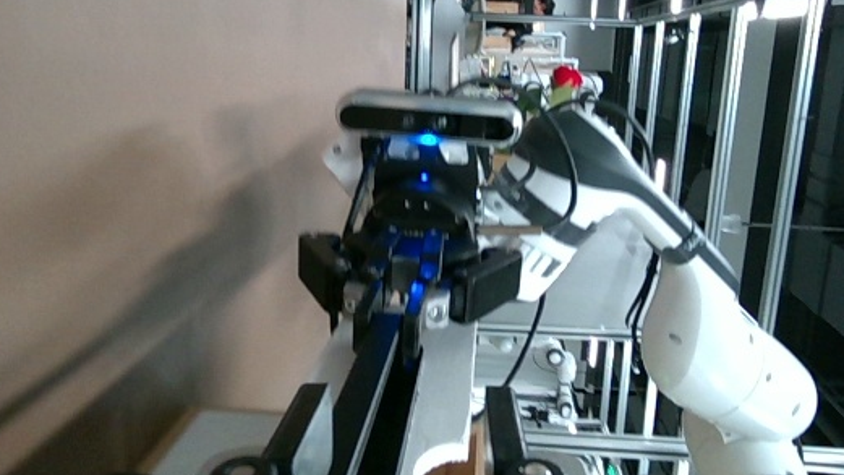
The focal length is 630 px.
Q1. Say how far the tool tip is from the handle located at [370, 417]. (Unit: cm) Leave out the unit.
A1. 4.5

